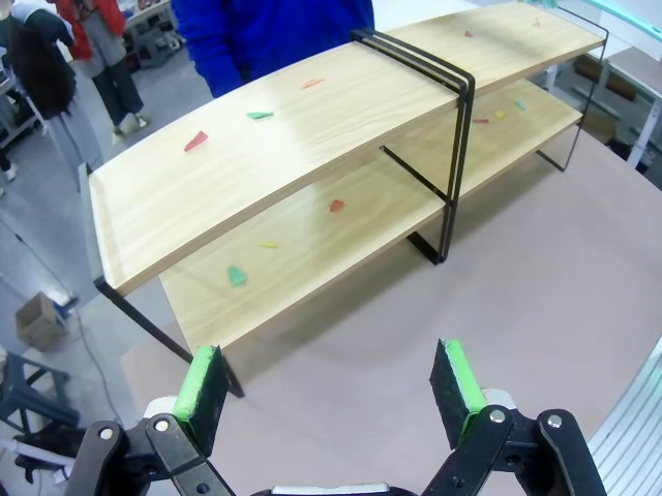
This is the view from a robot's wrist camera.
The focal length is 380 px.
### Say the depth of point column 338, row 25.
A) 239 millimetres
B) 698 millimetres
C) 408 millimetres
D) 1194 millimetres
B

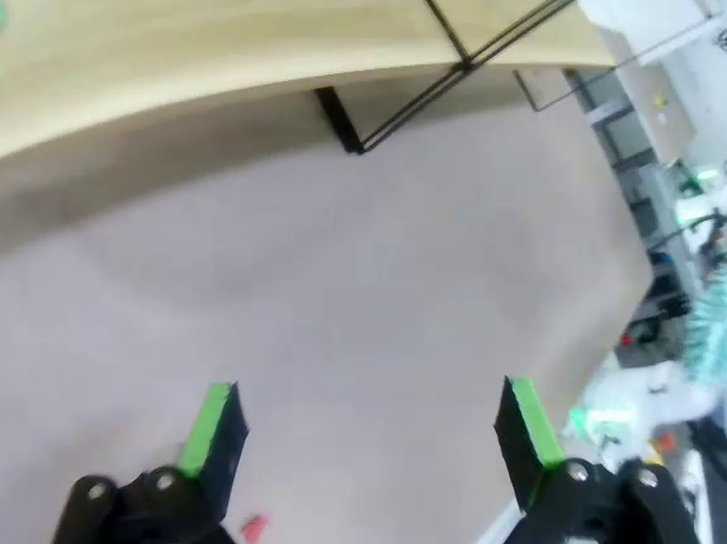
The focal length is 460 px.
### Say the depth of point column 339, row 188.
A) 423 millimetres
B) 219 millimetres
A

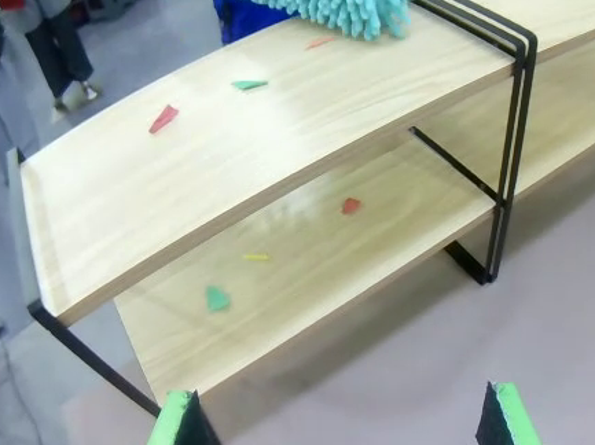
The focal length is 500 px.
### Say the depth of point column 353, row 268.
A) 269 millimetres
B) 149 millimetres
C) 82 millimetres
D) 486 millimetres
D

